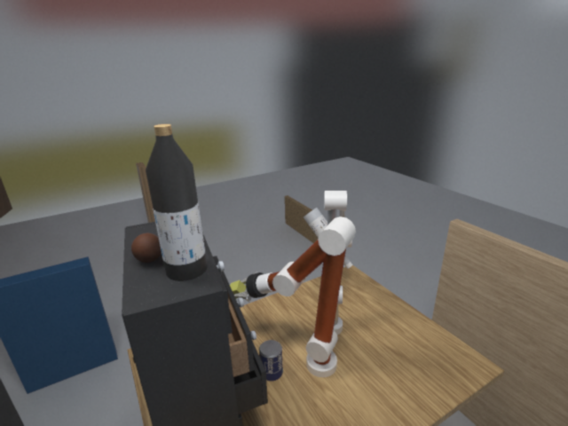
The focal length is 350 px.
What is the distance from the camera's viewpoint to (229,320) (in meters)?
0.741

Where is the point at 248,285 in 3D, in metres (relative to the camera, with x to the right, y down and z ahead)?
(-0.116, 0.239, 1.142)

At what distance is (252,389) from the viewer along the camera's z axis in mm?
848

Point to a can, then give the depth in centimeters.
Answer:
[272, 359], 107.1 centimeters

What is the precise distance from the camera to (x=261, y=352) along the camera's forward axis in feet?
3.551

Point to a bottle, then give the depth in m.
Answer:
(176, 208), 0.655 m

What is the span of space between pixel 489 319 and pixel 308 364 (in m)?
1.087

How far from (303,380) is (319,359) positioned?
0.087m

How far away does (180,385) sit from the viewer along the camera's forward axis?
2.408 ft

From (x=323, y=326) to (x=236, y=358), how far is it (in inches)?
13.72

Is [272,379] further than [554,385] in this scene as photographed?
No

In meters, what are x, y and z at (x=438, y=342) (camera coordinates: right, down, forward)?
(0.557, 0.465, 1.245)

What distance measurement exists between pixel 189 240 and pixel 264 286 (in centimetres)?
47.7

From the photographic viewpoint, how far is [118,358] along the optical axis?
243.0 centimetres

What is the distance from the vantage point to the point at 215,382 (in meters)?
0.767

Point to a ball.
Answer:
[146,248]

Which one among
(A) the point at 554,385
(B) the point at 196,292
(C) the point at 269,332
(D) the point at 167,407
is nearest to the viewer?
(B) the point at 196,292

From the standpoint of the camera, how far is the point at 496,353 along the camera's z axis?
1707 mm

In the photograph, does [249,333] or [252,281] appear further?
[252,281]

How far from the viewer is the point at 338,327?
1278 millimetres
